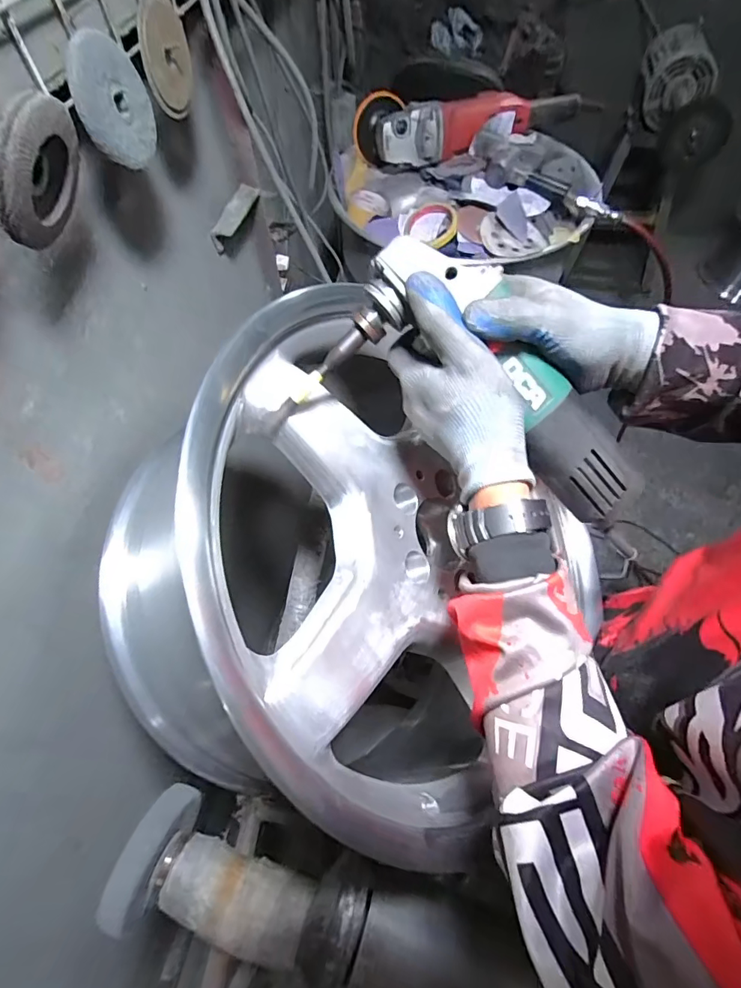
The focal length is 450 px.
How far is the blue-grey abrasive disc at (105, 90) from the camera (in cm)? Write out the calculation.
Endpoints: (75, 30), (144, 167)
Real size ≈ 12.8 cm
Size in pixels = √((144 − 75)² + (167 − 30)²) = 153 px
Distance from the camera = focal length × real size / size in pixels = 450 × 12.8 / 153 = 37.6 cm
